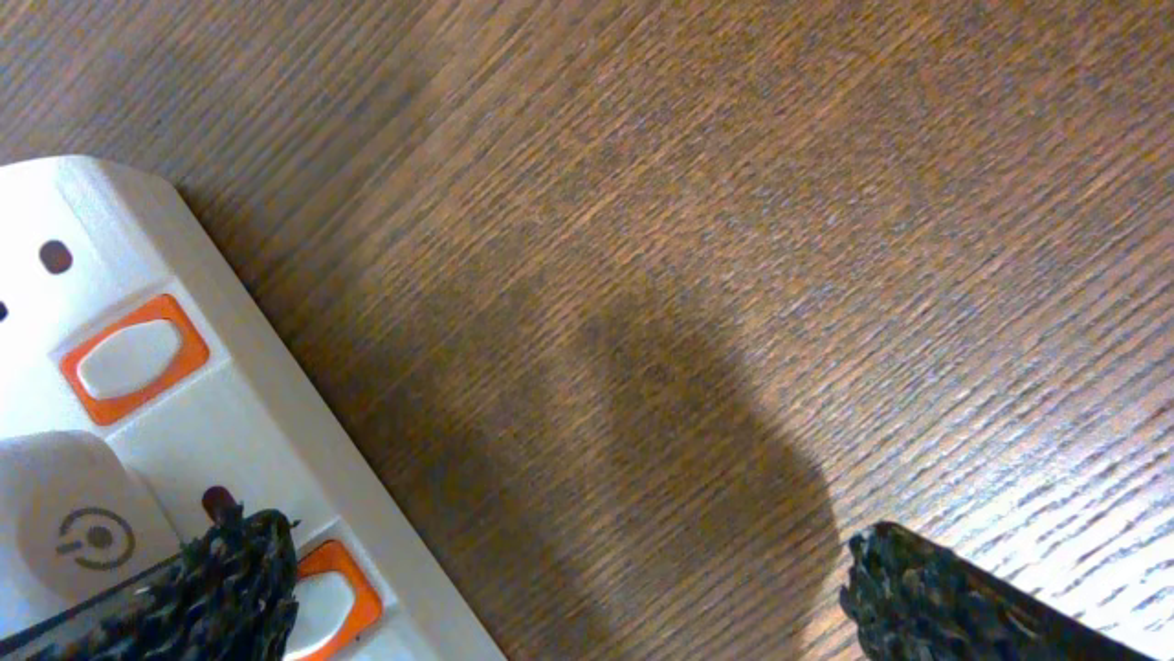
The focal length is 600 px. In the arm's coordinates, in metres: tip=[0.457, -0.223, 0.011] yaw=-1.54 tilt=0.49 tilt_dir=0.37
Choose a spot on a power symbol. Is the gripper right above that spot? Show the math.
Power symbol: pixel (74, 533)
Where the gripper would land: (600, 511)
Offset right in the picture ≈ -0.065 m
Offset up in the picture ≈ 0.006 m, ignoring height (the point only appears below the landing spot because of the viewpoint)
Picture right, in the arm's axes = (cos(yaw), sin(yaw)) = (cos(-1.54), sin(-1.54)) = (0.031, -1.000)
Picture up, in the arm's axes = (-sin(yaw), cos(yaw)) = (1.000, 0.031)
Move = offset right × picture right + offset up × picture up = -0.065 × (0.031, -1.000) + 0.006 × (1.000, 0.031) = (0.004, 0.065) m
New position = tip + move = (0.457, -0.223) + (0.004, 0.065) = (0.461, -0.158) m
Distance to move = √(0.004² + 0.065²) = 0.065 m
Lined up (within 0.02 m)? 0.065 ≥ 0.02, so no
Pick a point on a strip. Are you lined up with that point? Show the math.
Strip: pixel (184, 439)
Where the gripper would land: (600, 511)
Offset right in the picture ≈ -0.068 m
Offset up in the picture ≈ 0.016 m
Picture right, in the arm's axes = (cos(yaw), sin(yaw)) = (cos(-1.54), sin(-1.54)) = (0.031, -1.000)
Picture up, in the arm's axes = (-sin(yaw), cos(yaw)) = (1.000, 0.031)
Move = offset right × picture right + offset up × picture up = -0.068 × (0.031, -1.000) + 0.016 × (1.000, 0.031) = (0.014, 0.068) m
New position = tip + move = (0.457, -0.223) + (0.014, 0.068) = (0.471, -0.155) m
Distance to move = √(0.014² + 0.068²) = 0.069 m
Lined up (within 0.02 m)? 0.069 ≥ 0.02, so no
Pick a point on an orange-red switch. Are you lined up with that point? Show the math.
Orange-red switch: pixel (329, 597)
Where the gripper would land: (600, 511)
Offset right in the picture ≈ -0.041 m
Offset up in the picture ≈ -0.010 m
Picture right, in the arm's axes = (cos(yaw), sin(yaw)) = (cos(-1.54), sin(-1.54)) = (0.031, -1.000)
Picture up, in the arm's axes = (-sin(yaw), cos(yaw)) = (1.000, 0.031)
Move = offset right × picture right + offset up × picture up = -0.041 × (0.031, -1.000) + (-0.010) × (1.000, 0.031) = (-0.011, 0.041) m
New position = tip + move = (0.457, -0.223) + (-0.011, 0.041) = (0.446, -0.182) m
Distance to move = √((-0.011)² + 0.041²) = 0.042 m
Lined up (within 0.02 m)? 0.042 ≥ 0.02, so no
